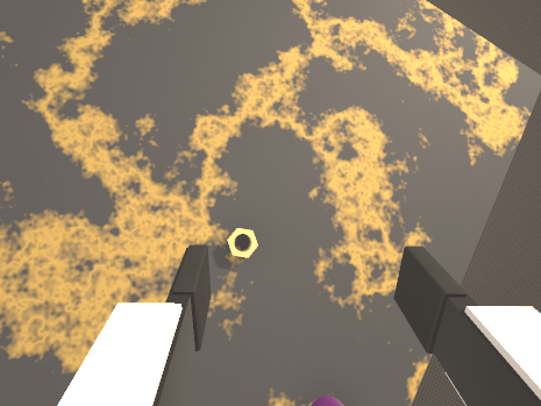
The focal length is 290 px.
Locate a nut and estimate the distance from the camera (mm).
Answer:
[250, 247], 348 mm

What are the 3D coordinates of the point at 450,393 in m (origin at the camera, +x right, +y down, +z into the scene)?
(0.603, 0.639, 1.109)

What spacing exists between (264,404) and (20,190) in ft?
1.223

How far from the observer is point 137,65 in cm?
35.3

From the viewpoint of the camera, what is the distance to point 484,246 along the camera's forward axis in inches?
46.72

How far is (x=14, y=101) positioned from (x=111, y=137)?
122mm

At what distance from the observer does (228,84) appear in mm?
375

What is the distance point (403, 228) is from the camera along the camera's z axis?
407 mm

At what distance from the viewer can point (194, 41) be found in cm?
37.1

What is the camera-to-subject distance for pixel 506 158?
1.471 ft

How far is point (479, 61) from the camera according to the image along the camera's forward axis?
45.6cm

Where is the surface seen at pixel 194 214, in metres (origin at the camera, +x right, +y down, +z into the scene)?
(-0.096, 0.013, 0.354)

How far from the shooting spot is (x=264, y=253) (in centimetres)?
36.8
